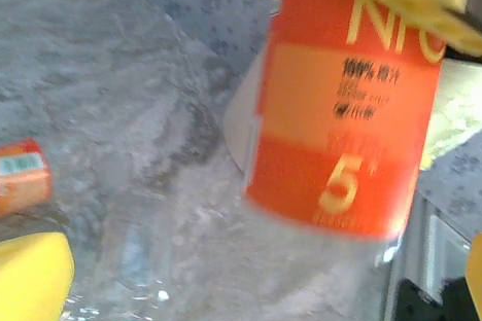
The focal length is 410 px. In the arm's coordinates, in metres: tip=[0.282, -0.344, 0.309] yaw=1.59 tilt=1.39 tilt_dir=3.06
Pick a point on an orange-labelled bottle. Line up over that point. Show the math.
Orange-labelled bottle: pixel (345, 126)
Spot straight below the gripper: below the image
Gap right in the image ≈ 0.014 m
Gap up in the image ≈ 0.035 m
Image right, in the arm's axes = (cos(yaw), sin(yaw)) = (cos(1.59), sin(1.59)) = (-0.019, 1.000)
Image up, in the arm's axes = (-sin(yaw), cos(yaw)) = (-1.000, -0.019)
Move = gap right · image right + gap up · image up = 0.014 · (-0.019, 1.000) + 0.035 · (-1.000, -0.019) = (-0.035, 0.013) m
Target = tip + move = (0.282, -0.344) + (-0.035, 0.013) = (0.247, -0.331) m
Length of the move = √((-0.035)² + 0.013²) = 0.037 m
Lined up already (within 0.02 m)? 0.037 ≥ 0.02, so no
